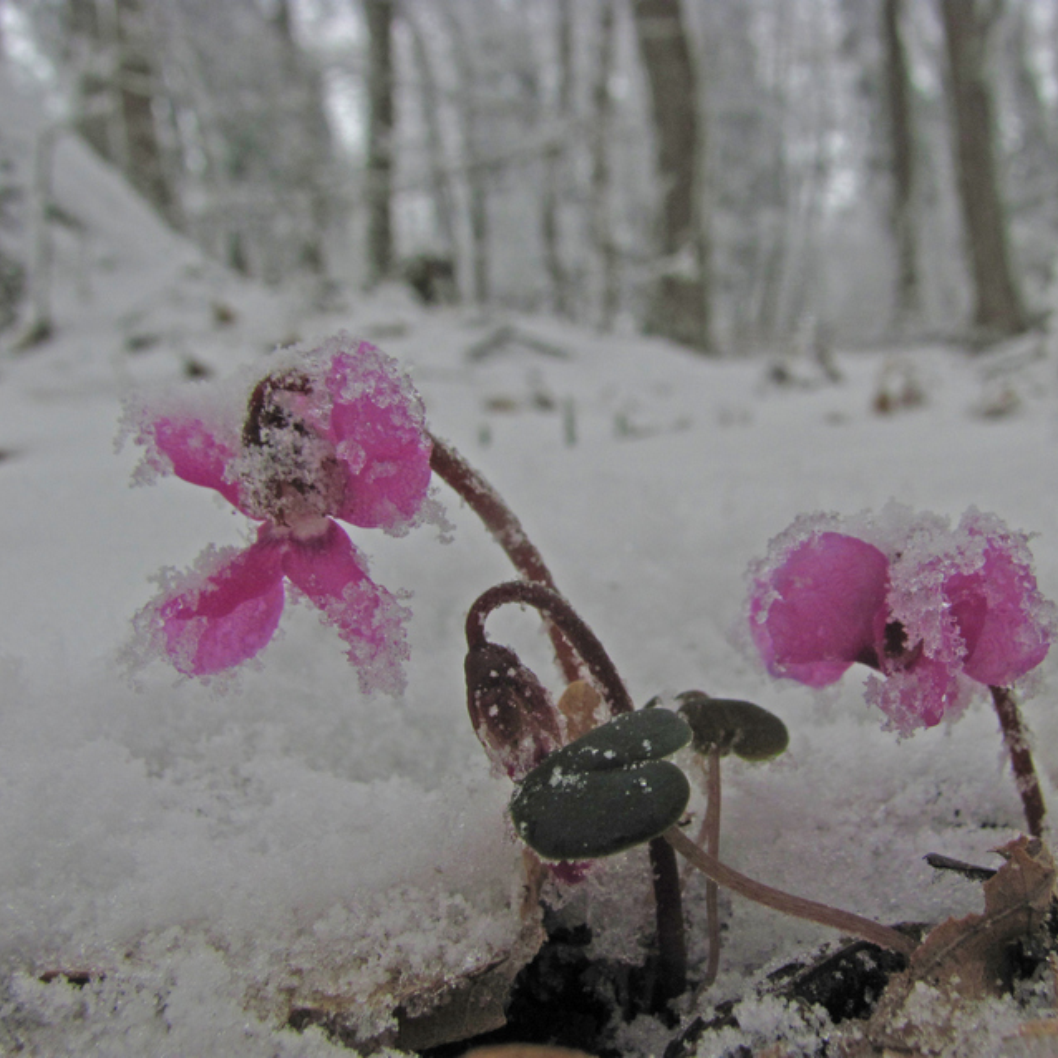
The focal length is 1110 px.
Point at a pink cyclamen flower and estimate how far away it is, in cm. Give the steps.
Location: (296, 501)
Edges: (232, 667), (345, 335)
Size in pixels = sqrt((345 - 232)**2 + (667 - 335)**2) = 351 px
Real size ~ 2.3 cm
Distance = focal length * real size / size in pixels = 1110 * 2.3 / 351 = 7.3 cm
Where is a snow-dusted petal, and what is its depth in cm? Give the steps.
Location: (378, 438)
Edges: (359, 342), (397, 531)
Size in pixels = sqrt((397 - 359)**2 + (531 - 342)**2) = 193 px
Real size ~ 1.3 cm
Distance = focal length * real size / size in pixels = 1110 * 1.3 / 193 = 7.5 cm
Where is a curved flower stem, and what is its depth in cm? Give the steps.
Location: (616, 703)
Edges: (526, 581), (685, 989)
Size in pixels = sqrt((685 - 526)**2 + (989 - 581)**2) = 438 px
Real size ~ 3.2 cm
Distance = focal length * real size / size in pixels = 1110 * 3.2 / 438 = 8.1 cm
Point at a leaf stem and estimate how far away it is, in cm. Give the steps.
Location: (788, 899)
Edges: (662, 836), (914, 949)
Size in pixels = sqrt((914 - 662)**2 + (949 - 836)**2) = 276 px
Real size ~ 1.9 cm
Distance = focal length * real size / size in pixels = 1110 * 1.9 / 276 = 7.6 cm
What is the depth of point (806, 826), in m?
0.093
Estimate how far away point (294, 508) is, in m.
0.074
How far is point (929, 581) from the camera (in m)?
0.075
